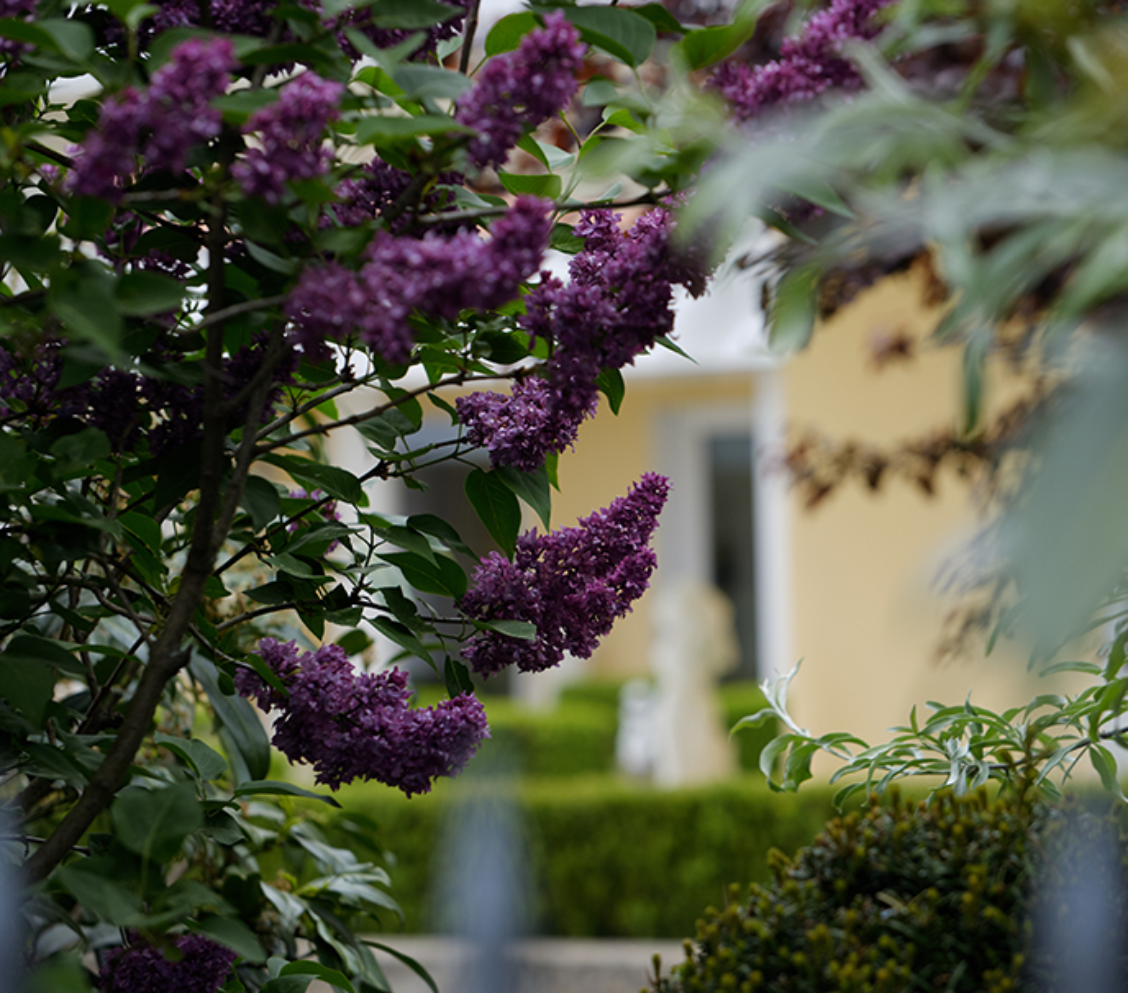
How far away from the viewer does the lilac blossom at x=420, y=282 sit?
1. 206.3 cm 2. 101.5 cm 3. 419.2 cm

2

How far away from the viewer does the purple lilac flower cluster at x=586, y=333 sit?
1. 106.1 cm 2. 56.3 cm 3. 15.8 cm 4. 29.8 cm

1

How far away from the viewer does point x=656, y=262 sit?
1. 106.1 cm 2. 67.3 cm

1

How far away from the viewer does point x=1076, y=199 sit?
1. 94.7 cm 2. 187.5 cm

1

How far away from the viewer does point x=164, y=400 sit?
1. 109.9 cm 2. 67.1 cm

1

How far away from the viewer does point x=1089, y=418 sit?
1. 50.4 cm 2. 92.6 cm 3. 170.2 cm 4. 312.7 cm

2

